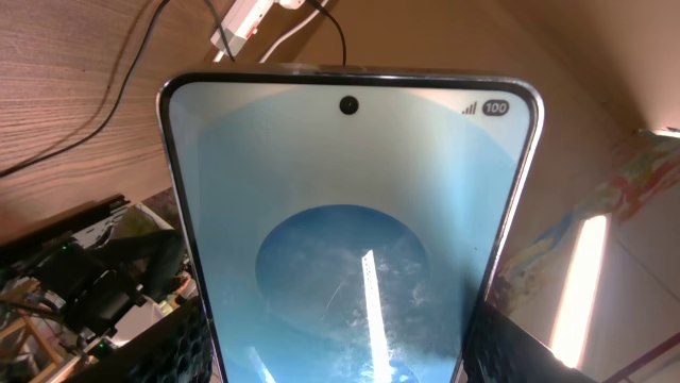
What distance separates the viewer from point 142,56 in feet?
1.222

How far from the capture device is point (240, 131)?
69 millimetres

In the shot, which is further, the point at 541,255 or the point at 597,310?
the point at 541,255

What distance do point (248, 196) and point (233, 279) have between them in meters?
0.024

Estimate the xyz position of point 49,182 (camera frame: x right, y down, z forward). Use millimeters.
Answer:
(-339, -12, 397)

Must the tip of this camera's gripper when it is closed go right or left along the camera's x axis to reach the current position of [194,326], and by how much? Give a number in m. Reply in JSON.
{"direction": "left", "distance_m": 0.033}

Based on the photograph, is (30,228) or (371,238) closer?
(371,238)

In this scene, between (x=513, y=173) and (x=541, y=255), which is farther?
(x=541, y=255)

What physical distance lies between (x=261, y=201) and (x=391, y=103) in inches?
1.36

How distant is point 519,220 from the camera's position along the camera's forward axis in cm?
90.0

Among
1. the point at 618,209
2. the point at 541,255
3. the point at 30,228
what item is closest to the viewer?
the point at 30,228

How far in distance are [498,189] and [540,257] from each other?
8.637 ft

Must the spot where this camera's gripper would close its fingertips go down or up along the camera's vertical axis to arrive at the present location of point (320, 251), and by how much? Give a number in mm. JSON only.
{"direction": "up", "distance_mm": 20}

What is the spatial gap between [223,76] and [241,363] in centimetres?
7.7

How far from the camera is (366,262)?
83 millimetres

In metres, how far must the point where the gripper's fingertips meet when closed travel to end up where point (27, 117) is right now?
0.362

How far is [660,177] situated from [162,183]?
2764mm

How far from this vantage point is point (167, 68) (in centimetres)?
43.0

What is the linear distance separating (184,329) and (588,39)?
80.8 cm

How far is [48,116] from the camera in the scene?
12.68 inches

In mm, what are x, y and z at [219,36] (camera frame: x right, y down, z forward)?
(-165, -212, 465)

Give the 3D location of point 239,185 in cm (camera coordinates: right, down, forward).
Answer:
(-2.2, -0.2, 7.4)

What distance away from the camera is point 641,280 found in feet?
6.195

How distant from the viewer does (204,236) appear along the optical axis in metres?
0.080

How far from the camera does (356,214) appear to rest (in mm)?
77

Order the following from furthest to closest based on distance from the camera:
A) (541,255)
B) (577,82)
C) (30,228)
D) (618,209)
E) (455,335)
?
(541,255) > (618,209) > (577,82) > (30,228) > (455,335)

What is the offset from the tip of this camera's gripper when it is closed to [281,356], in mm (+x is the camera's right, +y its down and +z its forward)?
(-16, 13, 2)
